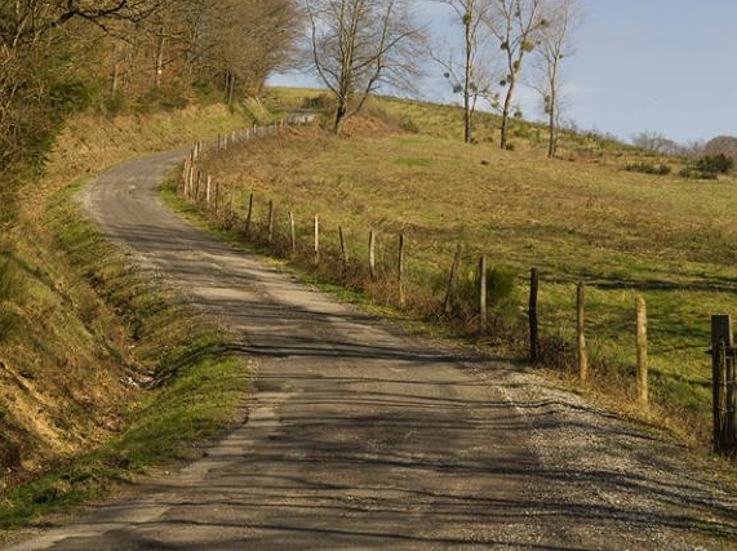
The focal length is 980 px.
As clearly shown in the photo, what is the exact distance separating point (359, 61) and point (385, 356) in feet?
186

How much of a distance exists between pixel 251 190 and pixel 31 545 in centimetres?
3663

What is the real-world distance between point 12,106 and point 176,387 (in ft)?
21.3

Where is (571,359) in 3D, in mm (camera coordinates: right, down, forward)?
(3884, 1606, 18787)

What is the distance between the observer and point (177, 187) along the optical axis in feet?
155

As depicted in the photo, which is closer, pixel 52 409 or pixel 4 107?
pixel 52 409

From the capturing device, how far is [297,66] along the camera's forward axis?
79492 millimetres

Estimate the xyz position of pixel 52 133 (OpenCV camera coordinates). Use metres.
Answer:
(-7.56, -3.40, 23.46)

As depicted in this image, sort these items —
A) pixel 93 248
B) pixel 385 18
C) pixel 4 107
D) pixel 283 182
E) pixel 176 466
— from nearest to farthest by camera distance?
pixel 176 466 < pixel 4 107 < pixel 93 248 < pixel 283 182 < pixel 385 18

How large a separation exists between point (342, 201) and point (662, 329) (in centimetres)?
2199

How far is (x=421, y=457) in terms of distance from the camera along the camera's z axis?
12.5 metres

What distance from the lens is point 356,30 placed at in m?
73.1

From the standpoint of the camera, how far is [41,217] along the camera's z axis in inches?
1462

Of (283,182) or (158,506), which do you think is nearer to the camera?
(158,506)

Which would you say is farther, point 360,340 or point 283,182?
point 283,182

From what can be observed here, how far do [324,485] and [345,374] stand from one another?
21.9 ft

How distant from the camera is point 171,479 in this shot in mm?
11796

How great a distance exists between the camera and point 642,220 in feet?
153

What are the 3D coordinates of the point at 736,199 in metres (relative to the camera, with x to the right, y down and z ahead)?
(22.41, -4.64, 59.41)

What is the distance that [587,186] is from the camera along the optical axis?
5917 cm

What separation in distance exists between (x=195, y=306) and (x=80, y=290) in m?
2.91

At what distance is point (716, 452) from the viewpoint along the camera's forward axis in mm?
13452

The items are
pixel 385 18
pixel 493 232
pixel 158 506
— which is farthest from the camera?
pixel 385 18
